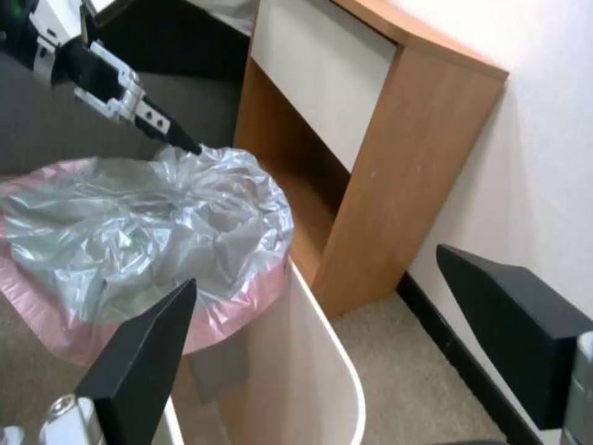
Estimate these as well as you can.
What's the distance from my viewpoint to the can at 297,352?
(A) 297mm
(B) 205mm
(A) 297mm
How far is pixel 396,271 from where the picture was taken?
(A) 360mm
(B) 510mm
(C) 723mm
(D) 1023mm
(C) 723mm
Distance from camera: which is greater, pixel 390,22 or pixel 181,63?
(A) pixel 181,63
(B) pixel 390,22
(A) pixel 181,63
